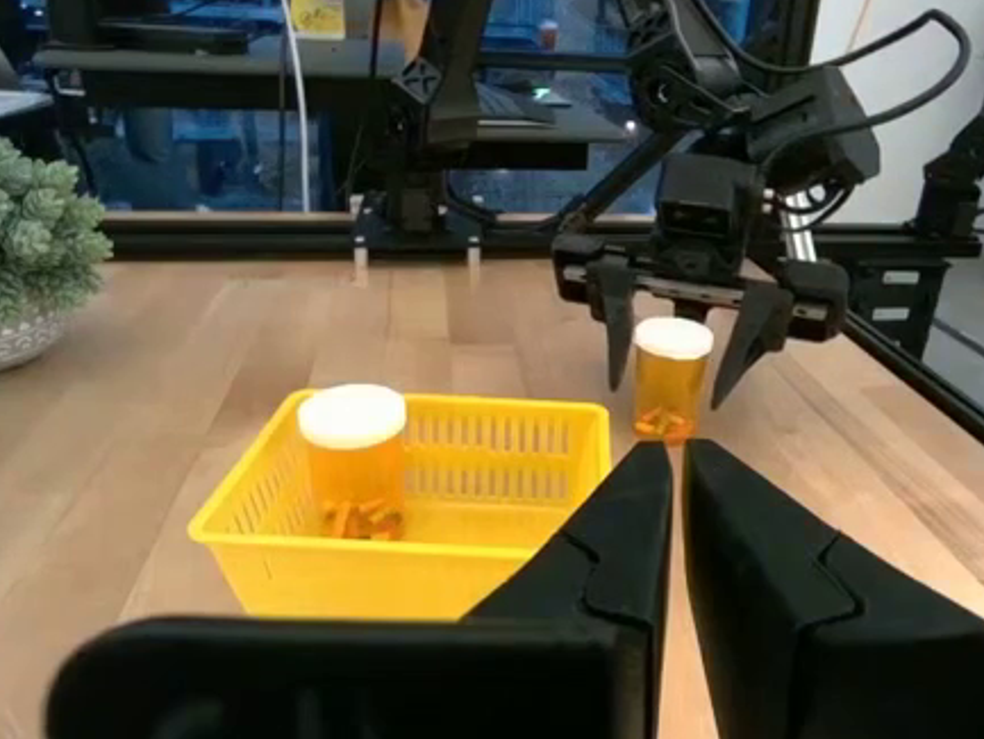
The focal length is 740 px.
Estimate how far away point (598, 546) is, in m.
0.071
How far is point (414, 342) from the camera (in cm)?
54.9
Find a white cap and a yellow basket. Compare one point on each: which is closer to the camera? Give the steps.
White cap: pixel (351, 414), depth ≈ 31.5 cm
Yellow basket: pixel (507, 458), depth ≈ 36.3 cm
Comparison: 31.5 < 36.3
Closer: white cap
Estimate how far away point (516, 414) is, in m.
0.358
